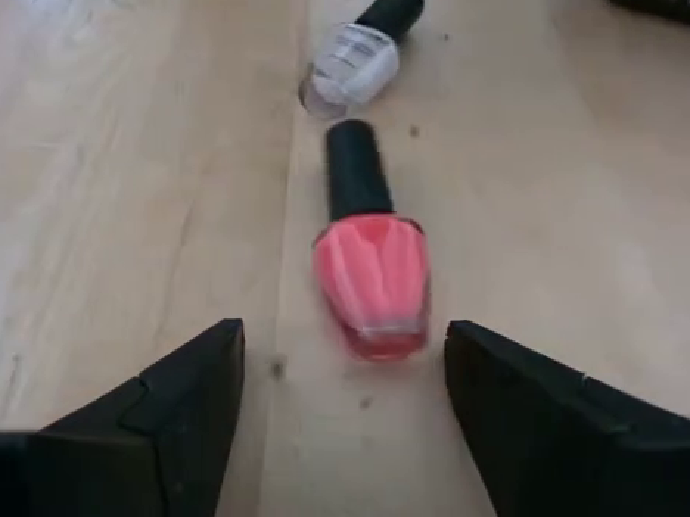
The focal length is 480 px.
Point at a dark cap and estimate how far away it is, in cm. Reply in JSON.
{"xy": [359, 192], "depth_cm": 11.0}
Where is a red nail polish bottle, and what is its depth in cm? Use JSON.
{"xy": [372, 264], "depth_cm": 9.7}
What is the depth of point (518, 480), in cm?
7.6
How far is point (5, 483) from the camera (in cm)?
3.6
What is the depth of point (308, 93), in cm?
15.2
